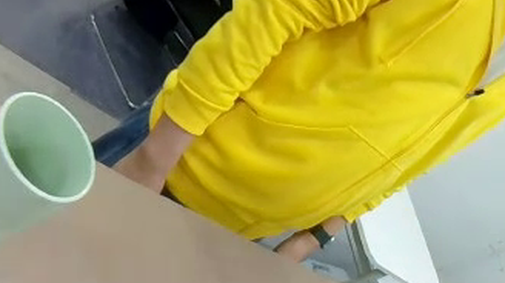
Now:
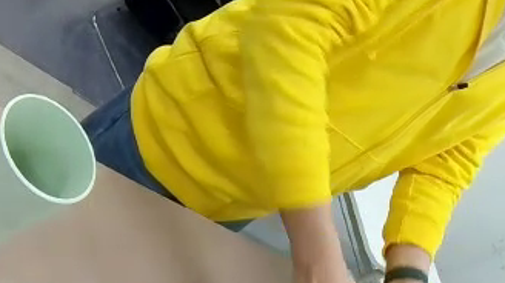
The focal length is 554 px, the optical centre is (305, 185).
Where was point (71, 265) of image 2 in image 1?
[70, 264]
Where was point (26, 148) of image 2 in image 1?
[26, 146]
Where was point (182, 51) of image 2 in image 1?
moved
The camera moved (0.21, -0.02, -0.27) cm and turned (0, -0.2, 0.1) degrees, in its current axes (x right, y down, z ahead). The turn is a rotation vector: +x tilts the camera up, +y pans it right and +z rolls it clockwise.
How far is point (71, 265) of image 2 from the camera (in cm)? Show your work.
In image 1: (70, 264)
Lens distortion: too large to triangulate
Depth by eye ≈ 54.4 cm
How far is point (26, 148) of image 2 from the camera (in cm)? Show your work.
In image 1: (26, 146)
Lens distortion: too large to triangulate
Depth by eye ≈ 41.8 cm
